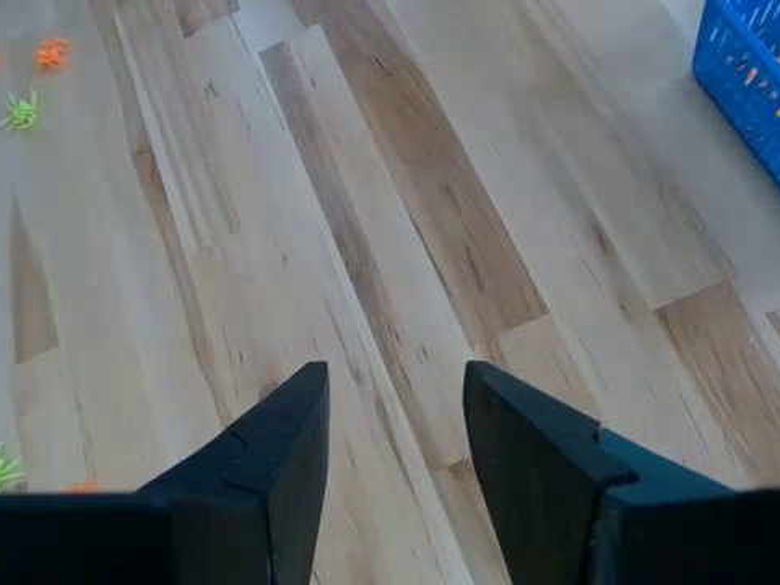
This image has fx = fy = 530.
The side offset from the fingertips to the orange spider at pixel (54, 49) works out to 23.2 cm left.
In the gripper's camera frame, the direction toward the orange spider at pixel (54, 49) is up.
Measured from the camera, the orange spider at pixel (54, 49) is 38.5 cm away.
